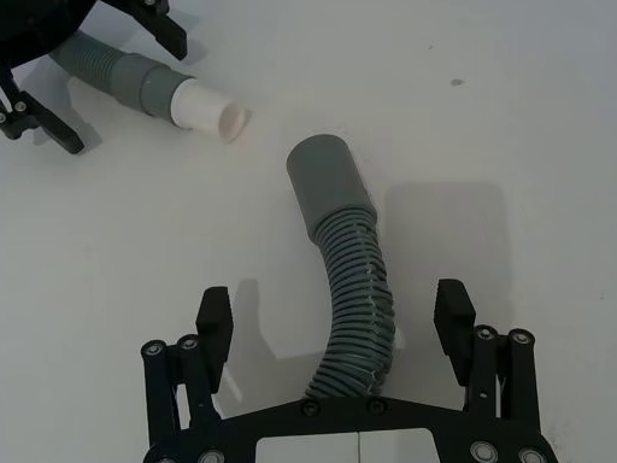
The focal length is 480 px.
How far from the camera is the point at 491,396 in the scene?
0.417 feet

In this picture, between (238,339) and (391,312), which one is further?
(238,339)

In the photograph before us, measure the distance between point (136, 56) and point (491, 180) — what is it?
171 millimetres

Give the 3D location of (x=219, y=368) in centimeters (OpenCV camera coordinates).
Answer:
(-2.8, 4.4, 15.1)

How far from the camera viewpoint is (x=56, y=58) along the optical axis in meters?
0.251

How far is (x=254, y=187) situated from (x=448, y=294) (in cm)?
9.5

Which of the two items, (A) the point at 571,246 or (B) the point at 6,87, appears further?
(B) the point at 6,87

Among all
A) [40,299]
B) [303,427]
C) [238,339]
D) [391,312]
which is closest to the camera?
[303,427]

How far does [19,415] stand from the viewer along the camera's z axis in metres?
0.181

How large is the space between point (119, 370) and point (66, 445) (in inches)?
1.23

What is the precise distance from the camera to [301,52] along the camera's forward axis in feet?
0.791

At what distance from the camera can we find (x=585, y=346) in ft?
0.502

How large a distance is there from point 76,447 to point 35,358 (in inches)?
1.69

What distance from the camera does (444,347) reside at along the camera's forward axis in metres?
0.159

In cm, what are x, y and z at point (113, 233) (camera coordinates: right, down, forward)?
(-8.7, 0.1, 21.2)

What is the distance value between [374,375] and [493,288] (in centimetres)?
5.8

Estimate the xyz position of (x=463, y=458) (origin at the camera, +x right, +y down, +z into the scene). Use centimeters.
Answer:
(3.4, 5.0, 10.2)

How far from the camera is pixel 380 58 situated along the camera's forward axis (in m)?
0.229

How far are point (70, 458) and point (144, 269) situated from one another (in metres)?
0.075

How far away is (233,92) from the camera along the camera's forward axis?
0.237 m

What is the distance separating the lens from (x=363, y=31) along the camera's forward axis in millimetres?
240

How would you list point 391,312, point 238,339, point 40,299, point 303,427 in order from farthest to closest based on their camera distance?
point 40,299
point 238,339
point 391,312
point 303,427

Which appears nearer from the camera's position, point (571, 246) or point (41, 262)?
point (571, 246)
